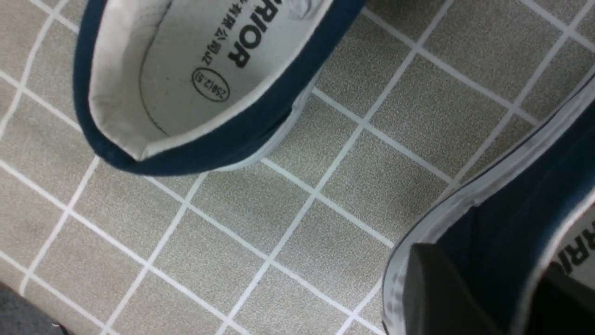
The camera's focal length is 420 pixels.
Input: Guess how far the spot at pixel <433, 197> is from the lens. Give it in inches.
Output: I'd estimate 7.5 in.
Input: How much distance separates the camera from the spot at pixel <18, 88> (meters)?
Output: The camera is 0.204 m from the spot at pixel <18, 88>.
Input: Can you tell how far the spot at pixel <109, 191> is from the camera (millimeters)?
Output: Estimated at 206 mm.
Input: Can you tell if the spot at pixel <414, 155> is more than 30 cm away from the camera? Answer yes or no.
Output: No
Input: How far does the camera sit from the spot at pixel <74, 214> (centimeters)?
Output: 21.0 cm.
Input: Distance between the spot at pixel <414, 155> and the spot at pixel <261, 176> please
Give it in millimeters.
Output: Estimated: 71 mm.
